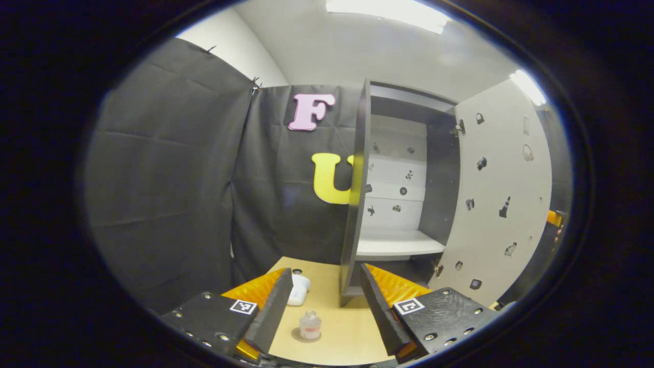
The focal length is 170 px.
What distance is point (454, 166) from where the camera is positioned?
18.57 inches

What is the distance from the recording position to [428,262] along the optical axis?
0.52 metres

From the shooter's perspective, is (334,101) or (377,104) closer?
(377,104)

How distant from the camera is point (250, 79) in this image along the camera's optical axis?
95.6 cm

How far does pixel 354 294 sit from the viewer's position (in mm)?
446

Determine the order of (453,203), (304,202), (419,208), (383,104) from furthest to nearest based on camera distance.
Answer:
(304,202), (419,208), (383,104), (453,203)

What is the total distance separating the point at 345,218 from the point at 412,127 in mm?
689

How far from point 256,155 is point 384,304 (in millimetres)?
1043

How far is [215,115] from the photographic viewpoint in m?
0.74

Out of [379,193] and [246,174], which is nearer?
[379,193]

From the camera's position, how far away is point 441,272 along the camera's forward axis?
1.310 feet

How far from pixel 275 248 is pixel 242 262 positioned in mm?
326

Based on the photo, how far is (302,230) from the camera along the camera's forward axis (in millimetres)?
936

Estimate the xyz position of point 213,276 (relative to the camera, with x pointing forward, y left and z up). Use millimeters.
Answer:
(677, 702, -640)

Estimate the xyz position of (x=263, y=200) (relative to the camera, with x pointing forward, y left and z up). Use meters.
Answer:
(0.947, 0.387, -0.098)

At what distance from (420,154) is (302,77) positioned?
2268 millimetres

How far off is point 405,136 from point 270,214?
920 mm

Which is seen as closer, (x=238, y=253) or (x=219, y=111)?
(x=219, y=111)

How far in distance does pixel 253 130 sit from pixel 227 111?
0.24 m

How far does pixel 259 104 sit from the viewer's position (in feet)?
3.22

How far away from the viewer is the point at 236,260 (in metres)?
0.95

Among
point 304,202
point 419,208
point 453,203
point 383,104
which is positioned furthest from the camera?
point 304,202

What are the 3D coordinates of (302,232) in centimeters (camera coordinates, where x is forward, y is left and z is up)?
(93.6, 14.2, -31.5)
